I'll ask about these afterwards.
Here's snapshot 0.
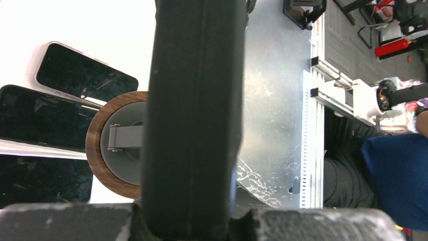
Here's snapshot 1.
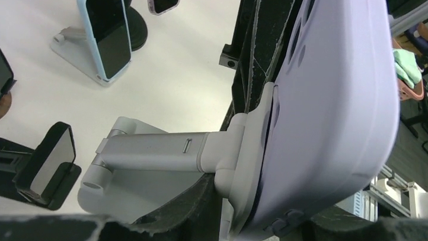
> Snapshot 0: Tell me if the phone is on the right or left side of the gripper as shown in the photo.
left
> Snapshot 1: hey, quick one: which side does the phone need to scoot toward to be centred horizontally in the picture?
right
